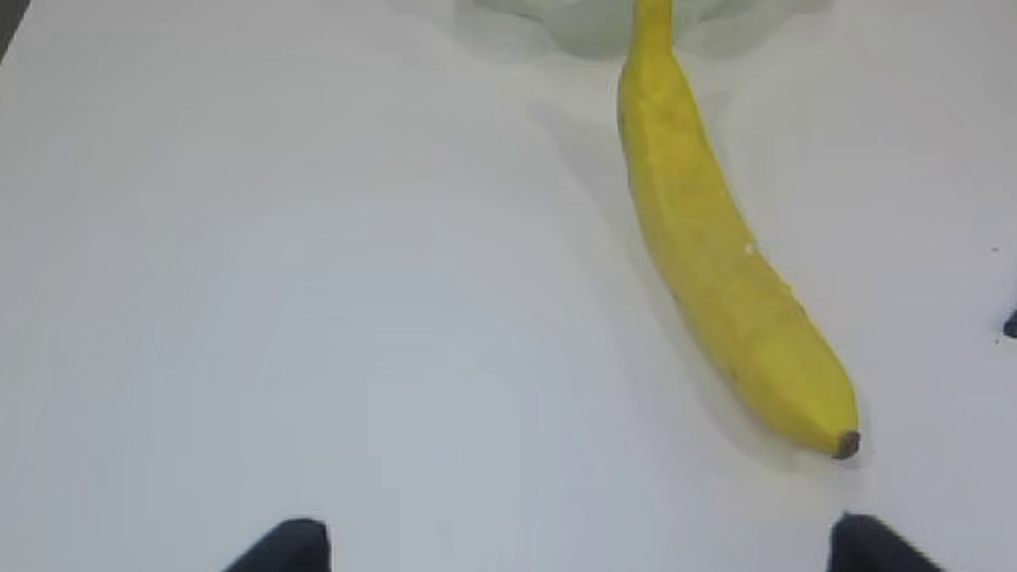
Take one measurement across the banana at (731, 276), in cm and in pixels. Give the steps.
Real size ~ 18.2 cm
Opposite edges: (629, 51), (811, 450)
Size in the image = sqrt((811 - 629)**2 + (450 - 51)**2) = 439 px
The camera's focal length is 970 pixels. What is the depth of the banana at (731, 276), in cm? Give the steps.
Depth = focal length * real size / size in the image = 970 * 18.2 / 439 = 40.2 cm
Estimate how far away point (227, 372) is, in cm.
40.7
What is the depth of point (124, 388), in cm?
40.4
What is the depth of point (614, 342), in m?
0.411
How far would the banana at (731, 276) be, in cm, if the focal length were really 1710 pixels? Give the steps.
Depth = focal length * real size / size in the image = 1710 * 18.2 / 439 = 70.9 cm
